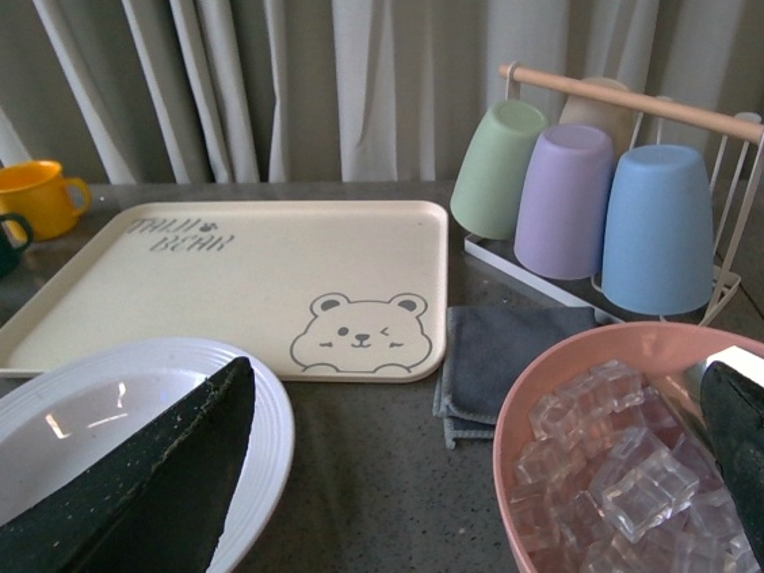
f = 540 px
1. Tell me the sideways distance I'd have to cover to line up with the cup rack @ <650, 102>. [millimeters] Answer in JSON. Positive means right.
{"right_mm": 165}
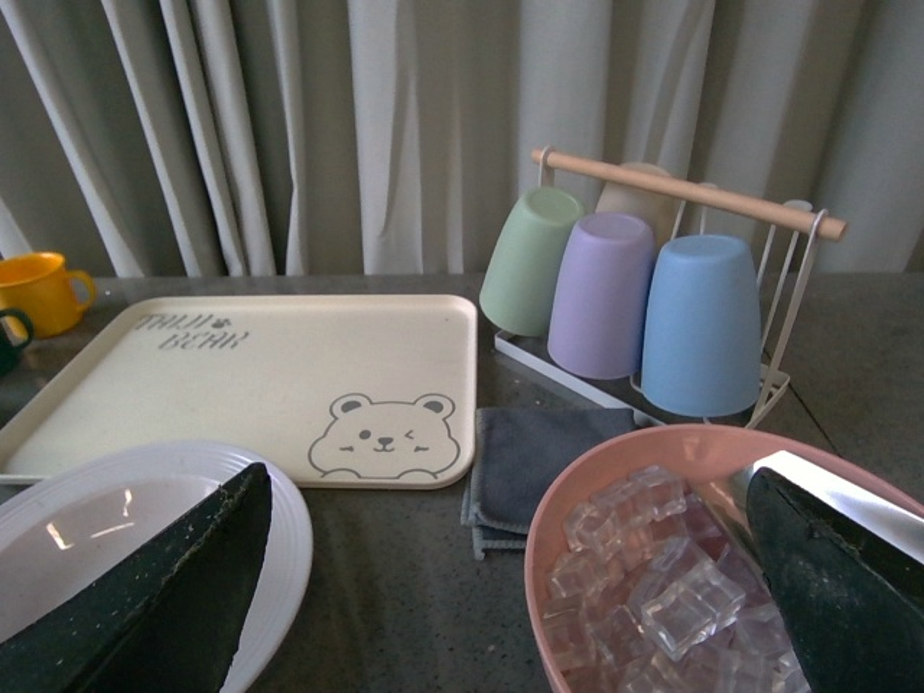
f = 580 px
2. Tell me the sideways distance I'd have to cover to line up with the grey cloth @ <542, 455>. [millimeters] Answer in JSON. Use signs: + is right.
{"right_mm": 49}
